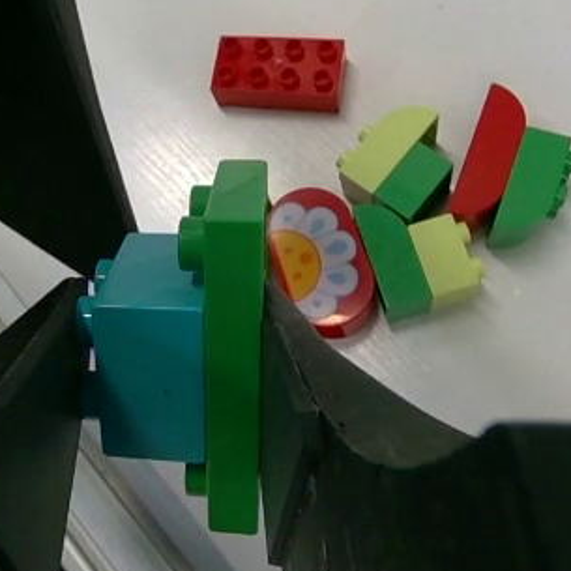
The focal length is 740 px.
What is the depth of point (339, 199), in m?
0.319
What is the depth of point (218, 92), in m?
0.369
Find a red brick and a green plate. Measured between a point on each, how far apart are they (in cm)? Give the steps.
Red brick: pixel (279, 73), depth ~ 35.7 cm
Green plate: pixel (229, 341), depth ~ 12.2 cm
Gap in the image plane ~ 9.3 cm
Depth gap = 35.7 - 12.2 = 23.5 cm
Total distance = sqrt(gap in the image plane**2 + depth gap**2) = sqrt(9.3**2 + 23.5**2) = 25.3 cm
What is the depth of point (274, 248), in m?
0.319
